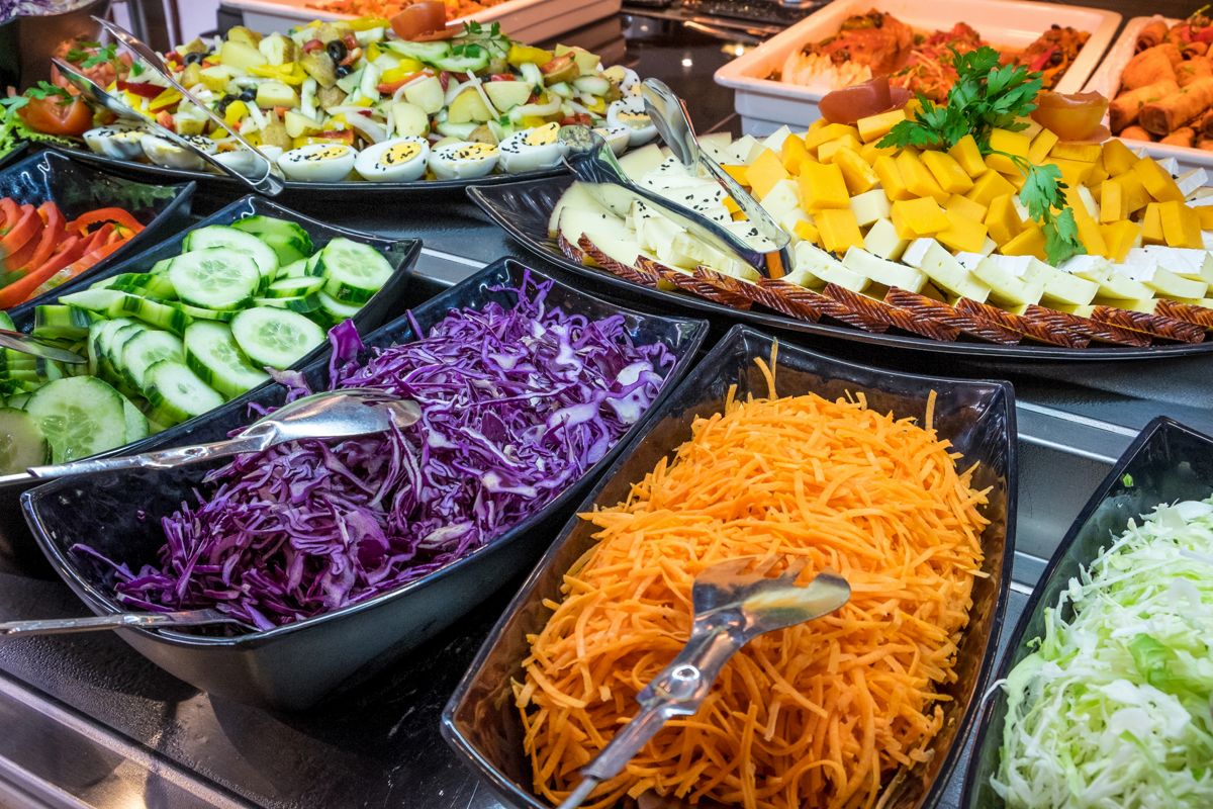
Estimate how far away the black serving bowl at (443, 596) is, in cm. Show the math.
Edge pixels: (98, 614), (698, 321)
Actual size ≈ 31.6 cm
Size in the image = sqrt((698 - 98)^2 + (614 - 321)^2) = 668 px
Focal length ≈ 1080 px
Depth = focal length * actual size / size in the image = 1080 * 31.6 / 668 = 51.1 cm
